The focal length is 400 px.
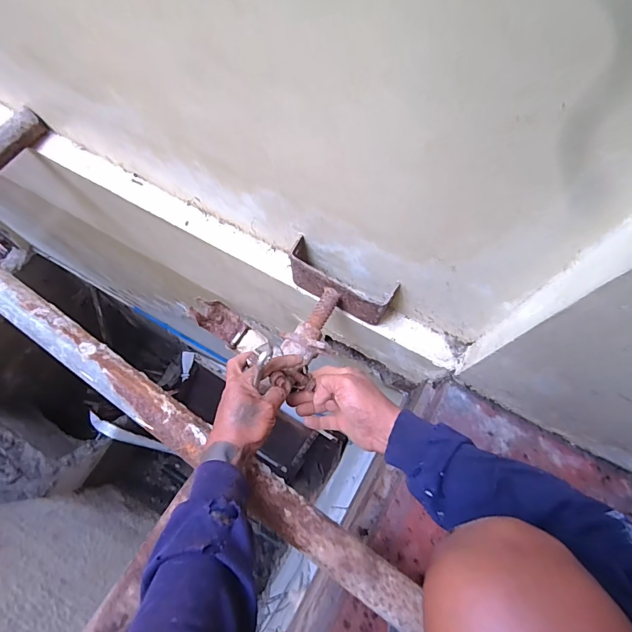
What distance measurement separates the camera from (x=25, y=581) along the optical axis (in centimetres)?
190.5

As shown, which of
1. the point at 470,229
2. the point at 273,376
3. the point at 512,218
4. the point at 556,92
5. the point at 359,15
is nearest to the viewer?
the point at 556,92

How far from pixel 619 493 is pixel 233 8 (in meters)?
0.772

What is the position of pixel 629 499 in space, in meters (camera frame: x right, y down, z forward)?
(0.460, 0.269, 0.594)

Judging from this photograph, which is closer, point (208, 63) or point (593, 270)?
point (593, 270)

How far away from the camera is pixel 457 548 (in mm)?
258

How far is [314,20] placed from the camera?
0.988 feet

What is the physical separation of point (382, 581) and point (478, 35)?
1.618 ft

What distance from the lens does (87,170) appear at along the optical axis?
739 millimetres

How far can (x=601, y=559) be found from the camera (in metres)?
0.305

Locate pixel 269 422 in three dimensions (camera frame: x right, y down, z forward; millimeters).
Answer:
(-52, 119, 453)

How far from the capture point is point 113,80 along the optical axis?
50.7 centimetres

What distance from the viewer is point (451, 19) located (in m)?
0.247

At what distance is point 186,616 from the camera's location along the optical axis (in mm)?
291

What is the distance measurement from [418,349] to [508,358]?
0.180 meters

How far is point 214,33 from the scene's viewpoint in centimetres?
35.4

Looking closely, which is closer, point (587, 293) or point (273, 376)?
point (587, 293)

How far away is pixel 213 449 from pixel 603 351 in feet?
1.271

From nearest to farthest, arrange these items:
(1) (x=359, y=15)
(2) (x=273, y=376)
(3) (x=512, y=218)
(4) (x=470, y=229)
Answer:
1. (1) (x=359, y=15)
2. (3) (x=512, y=218)
3. (4) (x=470, y=229)
4. (2) (x=273, y=376)

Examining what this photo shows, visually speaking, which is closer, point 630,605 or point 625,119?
point 625,119

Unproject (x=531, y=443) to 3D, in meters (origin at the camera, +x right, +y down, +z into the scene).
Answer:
(0.328, 0.194, 0.618)

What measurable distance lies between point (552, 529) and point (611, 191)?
26.5 centimetres

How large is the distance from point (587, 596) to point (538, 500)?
0.139 m
